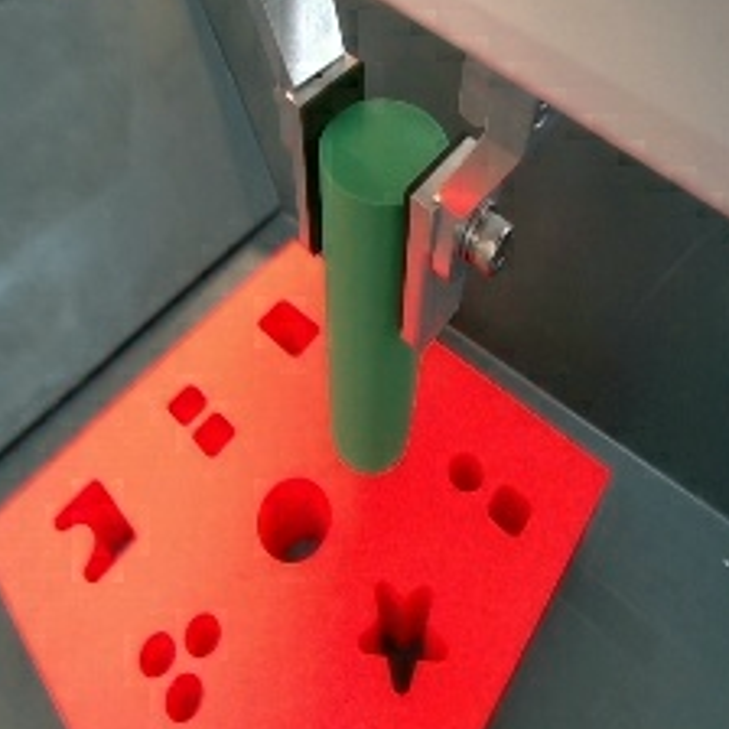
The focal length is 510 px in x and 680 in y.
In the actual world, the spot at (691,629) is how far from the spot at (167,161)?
16.6 inches
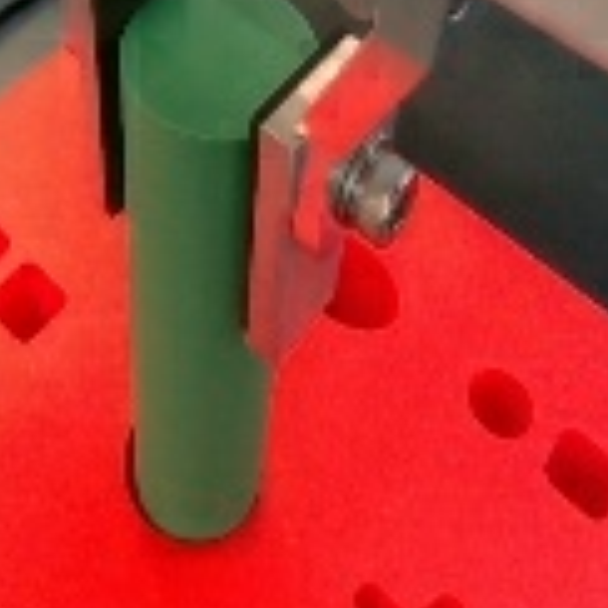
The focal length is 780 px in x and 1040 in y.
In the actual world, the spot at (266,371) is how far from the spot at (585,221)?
7.7 inches
